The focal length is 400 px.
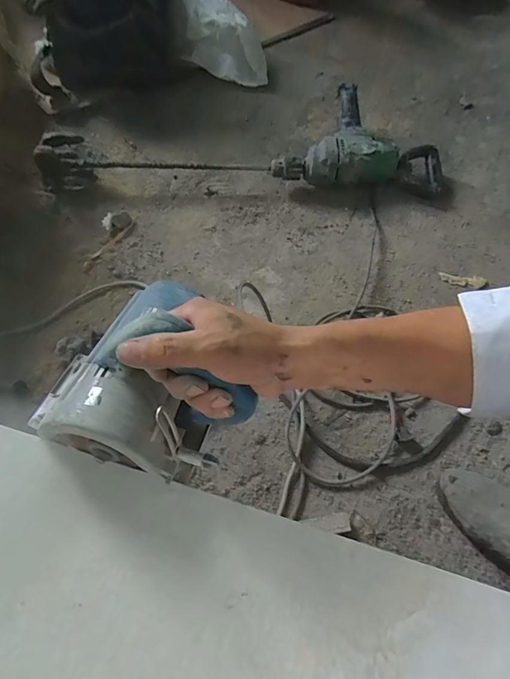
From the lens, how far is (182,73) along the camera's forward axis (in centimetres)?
105.8

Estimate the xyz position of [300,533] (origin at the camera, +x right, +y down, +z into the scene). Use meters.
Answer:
(0.043, 0.182, 0.380)

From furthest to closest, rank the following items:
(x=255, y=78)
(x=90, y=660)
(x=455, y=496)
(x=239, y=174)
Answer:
1. (x=255, y=78)
2. (x=239, y=174)
3. (x=455, y=496)
4. (x=90, y=660)

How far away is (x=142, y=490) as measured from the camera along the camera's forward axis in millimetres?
384

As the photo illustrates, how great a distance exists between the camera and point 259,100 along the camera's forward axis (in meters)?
1.094

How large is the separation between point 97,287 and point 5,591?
579mm

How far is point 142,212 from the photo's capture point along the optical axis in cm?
91.5

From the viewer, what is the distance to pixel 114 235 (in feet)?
2.897

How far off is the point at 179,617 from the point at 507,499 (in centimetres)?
54.3

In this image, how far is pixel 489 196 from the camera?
999 millimetres

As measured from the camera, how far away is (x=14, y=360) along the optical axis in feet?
2.422

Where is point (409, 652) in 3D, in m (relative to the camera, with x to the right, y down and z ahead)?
(0.130, 0.265, 0.342)

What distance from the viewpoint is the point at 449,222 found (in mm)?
943

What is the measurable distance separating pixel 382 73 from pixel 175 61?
0.585 m

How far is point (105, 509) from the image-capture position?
379 millimetres

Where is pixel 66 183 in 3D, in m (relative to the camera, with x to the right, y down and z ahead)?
(-0.430, -0.357, 0.922)

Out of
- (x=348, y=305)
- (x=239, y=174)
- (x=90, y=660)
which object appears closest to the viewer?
(x=90, y=660)

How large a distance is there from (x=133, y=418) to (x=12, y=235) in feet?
2.262

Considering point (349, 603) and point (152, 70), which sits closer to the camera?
point (349, 603)

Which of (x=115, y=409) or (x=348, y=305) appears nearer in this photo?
(x=115, y=409)

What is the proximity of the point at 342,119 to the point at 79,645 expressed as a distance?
108.8cm

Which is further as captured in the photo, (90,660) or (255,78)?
(255,78)

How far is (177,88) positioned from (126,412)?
1004 millimetres
